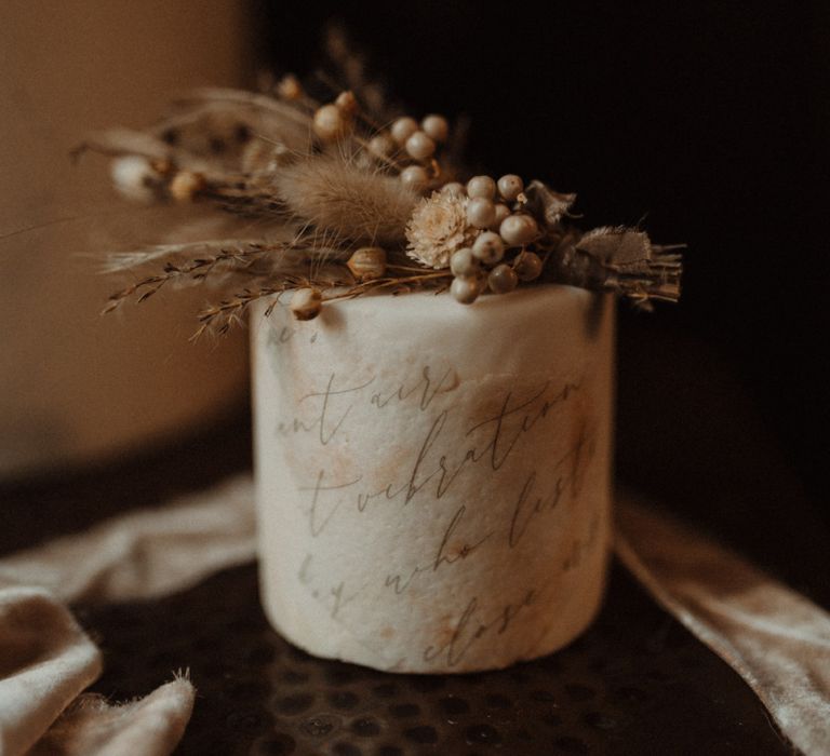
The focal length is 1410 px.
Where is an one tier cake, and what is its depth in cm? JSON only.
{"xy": [433, 476], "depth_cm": 40.8}
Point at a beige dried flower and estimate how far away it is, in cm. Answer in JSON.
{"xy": [439, 229], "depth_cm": 40.1}
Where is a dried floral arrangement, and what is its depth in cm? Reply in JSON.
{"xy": [355, 206], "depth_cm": 41.4}
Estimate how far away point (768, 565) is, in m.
0.496
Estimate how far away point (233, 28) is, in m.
0.555
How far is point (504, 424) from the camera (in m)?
0.408
